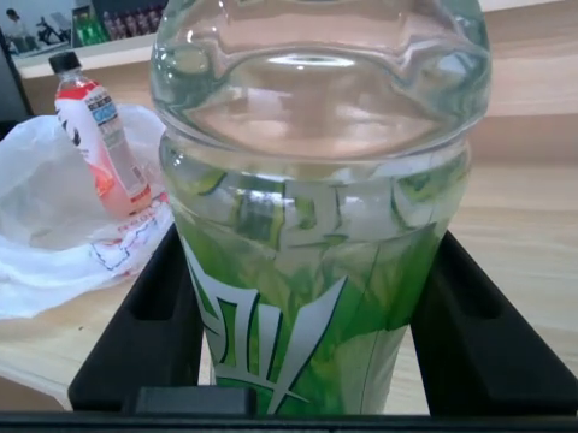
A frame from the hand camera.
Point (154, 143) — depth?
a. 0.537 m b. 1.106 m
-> a
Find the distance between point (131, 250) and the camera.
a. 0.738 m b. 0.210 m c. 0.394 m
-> c
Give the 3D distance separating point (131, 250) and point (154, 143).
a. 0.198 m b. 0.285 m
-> a
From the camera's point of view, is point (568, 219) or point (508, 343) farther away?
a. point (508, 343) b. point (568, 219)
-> b
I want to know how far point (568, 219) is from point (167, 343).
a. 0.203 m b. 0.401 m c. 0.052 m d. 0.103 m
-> b
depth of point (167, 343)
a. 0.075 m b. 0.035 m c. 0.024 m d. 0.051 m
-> a
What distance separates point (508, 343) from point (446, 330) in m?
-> 0.012 m
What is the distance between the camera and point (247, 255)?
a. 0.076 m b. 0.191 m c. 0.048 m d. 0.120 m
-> a
